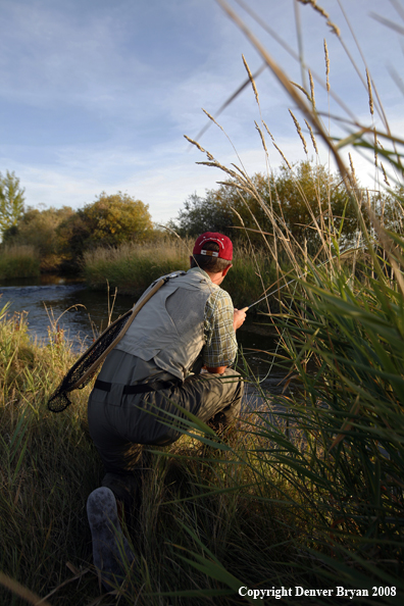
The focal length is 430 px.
> Would the man go between two walls 1m apart? Reply YES or NO.
YES
> how long is the wading boot
Give it in metres.
0.29m
